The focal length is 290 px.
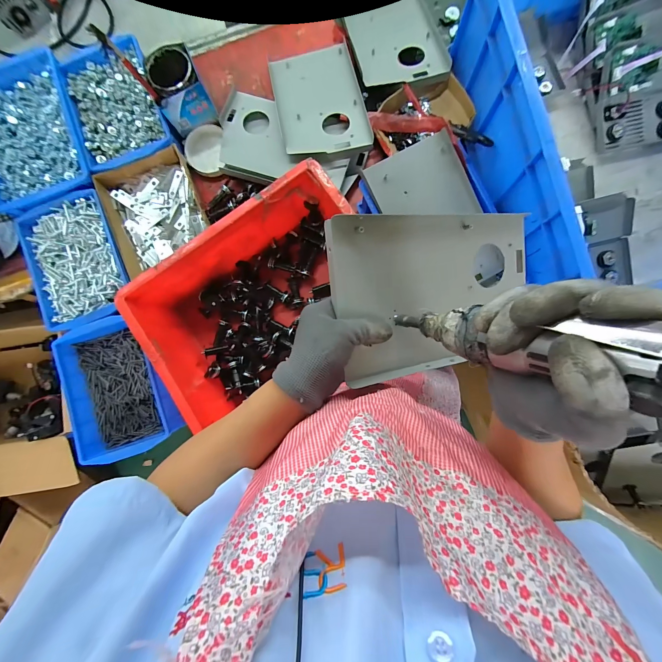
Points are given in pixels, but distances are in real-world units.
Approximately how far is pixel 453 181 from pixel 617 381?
487 mm

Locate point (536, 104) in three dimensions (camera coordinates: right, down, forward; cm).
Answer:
(28.1, -31.0, 39.4)

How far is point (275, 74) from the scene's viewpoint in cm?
59.6

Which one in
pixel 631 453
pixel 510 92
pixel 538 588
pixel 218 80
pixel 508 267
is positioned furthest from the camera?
pixel 631 453

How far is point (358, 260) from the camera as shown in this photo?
29.0 cm

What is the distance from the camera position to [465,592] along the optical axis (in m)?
0.126

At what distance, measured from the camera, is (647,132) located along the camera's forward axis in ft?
1.752

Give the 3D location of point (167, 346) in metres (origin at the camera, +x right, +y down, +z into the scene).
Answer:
(-0.290, 0.028, 0.513)

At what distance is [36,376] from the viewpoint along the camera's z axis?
3.610 feet

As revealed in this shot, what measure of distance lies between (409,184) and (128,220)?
572 millimetres

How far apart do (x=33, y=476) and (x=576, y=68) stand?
205.3cm

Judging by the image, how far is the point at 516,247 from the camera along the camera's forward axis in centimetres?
37.1

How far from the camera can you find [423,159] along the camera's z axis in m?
0.506

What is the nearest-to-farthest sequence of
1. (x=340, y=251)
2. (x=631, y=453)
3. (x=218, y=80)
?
1. (x=340, y=251)
2. (x=218, y=80)
3. (x=631, y=453)

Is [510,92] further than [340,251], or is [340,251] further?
[510,92]

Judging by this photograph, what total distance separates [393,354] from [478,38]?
0.563 metres

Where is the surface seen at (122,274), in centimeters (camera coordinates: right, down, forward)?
(-40.4, -11.0, 55.8)

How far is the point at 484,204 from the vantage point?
510 millimetres

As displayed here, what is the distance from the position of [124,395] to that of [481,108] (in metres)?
0.885

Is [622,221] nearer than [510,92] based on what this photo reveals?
No

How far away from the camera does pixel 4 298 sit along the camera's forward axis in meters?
0.876

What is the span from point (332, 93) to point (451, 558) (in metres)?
0.723

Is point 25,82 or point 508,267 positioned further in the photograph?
point 25,82
